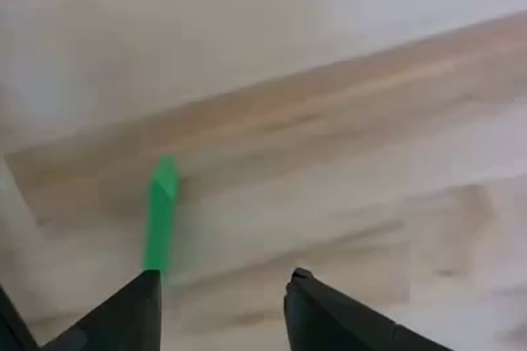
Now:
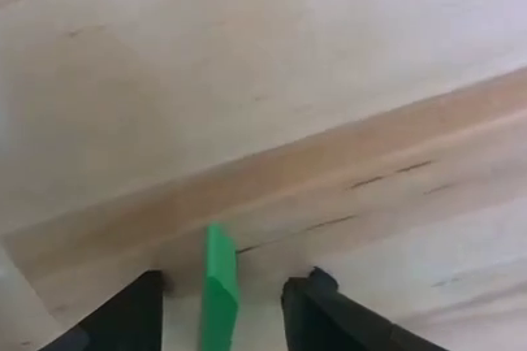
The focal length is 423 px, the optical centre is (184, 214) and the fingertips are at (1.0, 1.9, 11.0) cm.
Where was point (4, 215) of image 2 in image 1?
[10, 137]
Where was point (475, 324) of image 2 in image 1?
[356, 257]
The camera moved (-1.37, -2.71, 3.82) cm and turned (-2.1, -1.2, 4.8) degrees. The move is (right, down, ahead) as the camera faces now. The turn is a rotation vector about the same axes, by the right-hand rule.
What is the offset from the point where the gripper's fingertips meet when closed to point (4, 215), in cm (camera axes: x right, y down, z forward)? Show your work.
Match in image 1: (10, 137)
Lens distortion: small
With the camera's turn undone = (10, 137) rotated by (2.1, 1.2, -4.8) degrees = (13, 136)
Shift in y = 136 − 215 = -79 px
Pixels from centre = 136 − 214 = -78 px
Depth = (focal length × move down − pixels from centre × move ahead) / shift = (423 × (-2.71) − (-78) × 3.82) / (-79) = (-1146.33 − (-297.96)) / (-79) = -848.37 / (-79) = 10.7 cm
Right of the camera = (x − centre x) × depth / focal length = (4 − 184) × 10.7 / 423 = -4.6 cm
Down from the camera = (y − centre y) × depth / focal length = (215 − 214) × 10.7 / 423 = 0.0 cm
Offset = (right, down, depth) − fingertips = (-4.6, 0.0, 10.7) − (1.0, 1.9, 11.0) = (-5.6, -1.9, -0.3) cm
Between the fingers? no
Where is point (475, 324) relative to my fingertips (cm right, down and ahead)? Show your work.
Match in image 1: (356, 257)
Lens distortion: small
With the camera's turn undone = (356, 257) rotated by (2.1, 1.2, -4.8) degrees = (368, 227)
Shift in x = 368 − 475 = -107 px
Pixels from centre = 368 − 184 = 184 px
Depth = (focal length × move right − pixels from centre × move ahead) / shift = (423 × (-1.37) − 184 × 3.82) / (-107) = (-579.51 − 702.88) / (-107) = -1282.39 / (-107) = 12.0 cm
Right of the camera ≈ 8.4 cm
Down from the camera ≈ 3.2 cm
Offset = (right, down, depth) − fingertips = (8.4, 3.2, 12.0) − (1.0, 1.9, 11.0) = (7.4, 1.3, 1.0) cm
Between the fingers? no
